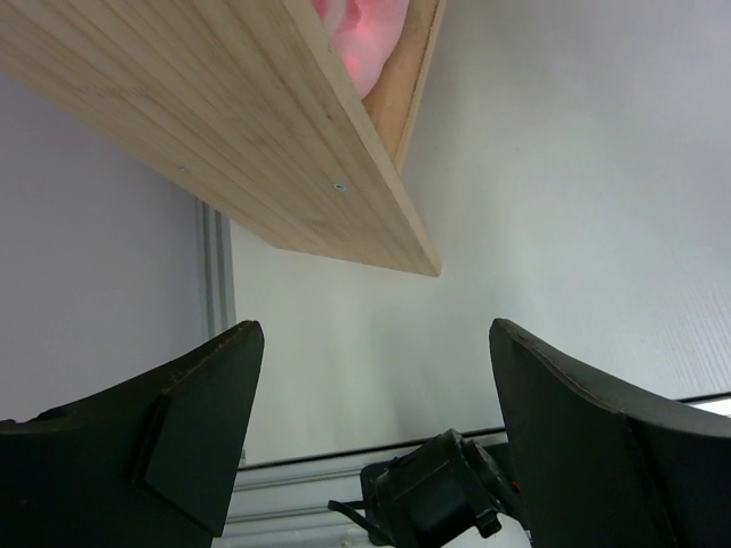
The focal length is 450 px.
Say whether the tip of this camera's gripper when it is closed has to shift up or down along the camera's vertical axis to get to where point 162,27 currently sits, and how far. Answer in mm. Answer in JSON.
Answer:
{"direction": "up", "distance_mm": 113}

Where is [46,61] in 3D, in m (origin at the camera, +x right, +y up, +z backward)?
(-0.159, 0.104, -0.216)

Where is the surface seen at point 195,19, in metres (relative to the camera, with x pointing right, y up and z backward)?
(-0.063, 0.091, -0.158)

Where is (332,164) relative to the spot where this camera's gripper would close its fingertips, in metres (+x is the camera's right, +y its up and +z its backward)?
(-0.023, 0.082, -0.105)

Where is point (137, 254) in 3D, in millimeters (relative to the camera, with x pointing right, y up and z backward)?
(-263, 23, -498)

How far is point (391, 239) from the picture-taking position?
37.2 centimetres

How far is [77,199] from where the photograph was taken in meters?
0.436

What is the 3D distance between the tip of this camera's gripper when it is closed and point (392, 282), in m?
0.331

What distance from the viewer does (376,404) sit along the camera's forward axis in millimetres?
451

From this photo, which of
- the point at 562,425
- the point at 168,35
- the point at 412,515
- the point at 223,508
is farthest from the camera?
the point at 412,515

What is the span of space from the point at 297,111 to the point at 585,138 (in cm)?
36.7

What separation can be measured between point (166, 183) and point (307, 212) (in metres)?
0.305

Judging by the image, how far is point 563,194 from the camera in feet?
1.480

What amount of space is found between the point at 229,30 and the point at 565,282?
374 mm

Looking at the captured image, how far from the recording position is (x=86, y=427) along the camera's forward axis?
0.204 feet

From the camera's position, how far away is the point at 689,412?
0.073 meters

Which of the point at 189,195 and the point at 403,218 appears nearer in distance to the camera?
the point at 403,218

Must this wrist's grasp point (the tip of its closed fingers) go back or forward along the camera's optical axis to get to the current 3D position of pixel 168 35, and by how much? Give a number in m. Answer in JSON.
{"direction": "forward", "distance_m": 0.022}

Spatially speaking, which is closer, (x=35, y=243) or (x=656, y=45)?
(x=35, y=243)

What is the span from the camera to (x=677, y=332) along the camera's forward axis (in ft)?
1.292

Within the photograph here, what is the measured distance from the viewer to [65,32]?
187 mm

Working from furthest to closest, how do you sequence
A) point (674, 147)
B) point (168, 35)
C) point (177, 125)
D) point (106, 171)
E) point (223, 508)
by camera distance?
point (106, 171)
point (674, 147)
point (177, 125)
point (168, 35)
point (223, 508)

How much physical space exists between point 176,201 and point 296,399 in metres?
0.304

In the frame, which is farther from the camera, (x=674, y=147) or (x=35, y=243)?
(x=674, y=147)

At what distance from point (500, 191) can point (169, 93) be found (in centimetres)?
34.6

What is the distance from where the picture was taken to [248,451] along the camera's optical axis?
1.563 ft

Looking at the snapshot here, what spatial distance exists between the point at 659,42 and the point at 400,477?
1.644 feet
